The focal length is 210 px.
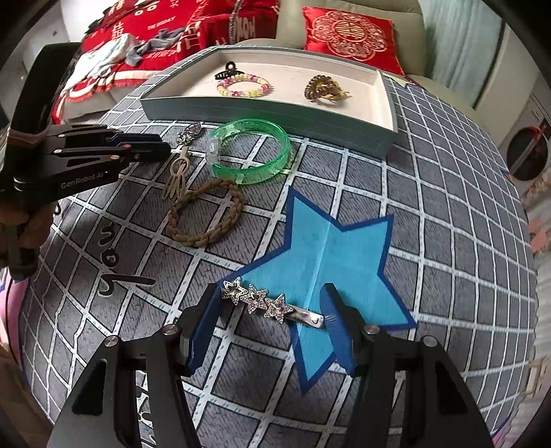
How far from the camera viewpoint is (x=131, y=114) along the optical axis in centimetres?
23.7

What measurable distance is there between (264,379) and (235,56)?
451 millimetres

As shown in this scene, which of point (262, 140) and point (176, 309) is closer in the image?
point (176, 309)

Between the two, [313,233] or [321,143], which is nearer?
[313,233]

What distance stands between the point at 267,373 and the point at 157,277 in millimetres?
95

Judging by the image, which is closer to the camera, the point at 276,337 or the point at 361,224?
the point at 276,337

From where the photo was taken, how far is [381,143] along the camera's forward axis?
0.159 meters

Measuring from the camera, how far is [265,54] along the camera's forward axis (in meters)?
0.266

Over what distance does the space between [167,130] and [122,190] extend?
8.9cm

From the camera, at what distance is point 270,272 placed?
13.2 centimetres

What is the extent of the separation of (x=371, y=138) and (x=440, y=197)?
0.093 metres

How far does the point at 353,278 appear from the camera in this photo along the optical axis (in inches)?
5.08

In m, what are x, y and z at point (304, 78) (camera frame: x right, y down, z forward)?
(0.051, -0.231, 0.248)

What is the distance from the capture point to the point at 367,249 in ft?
0.449

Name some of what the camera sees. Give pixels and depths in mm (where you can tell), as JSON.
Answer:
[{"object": "star hair clip", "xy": [271, 305], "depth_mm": 117}, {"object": "braided brown band", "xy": [204, 213]}, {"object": "green bangle", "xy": [251, 151]}, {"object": "teal tray", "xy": [268, 114], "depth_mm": 174}]

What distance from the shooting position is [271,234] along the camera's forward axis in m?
0.143

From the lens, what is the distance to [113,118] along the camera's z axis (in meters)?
0.244

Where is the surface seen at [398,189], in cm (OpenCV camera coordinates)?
(11.3, -4.1, 15.9)
